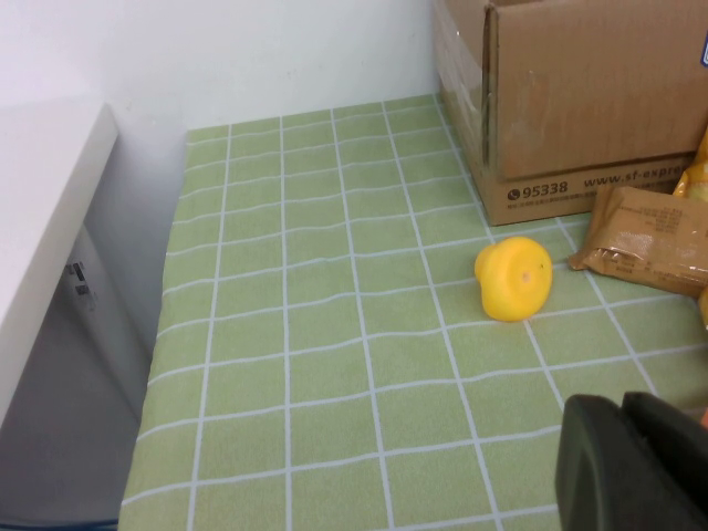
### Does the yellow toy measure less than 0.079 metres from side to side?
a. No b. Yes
b.

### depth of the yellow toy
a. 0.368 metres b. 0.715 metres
a.

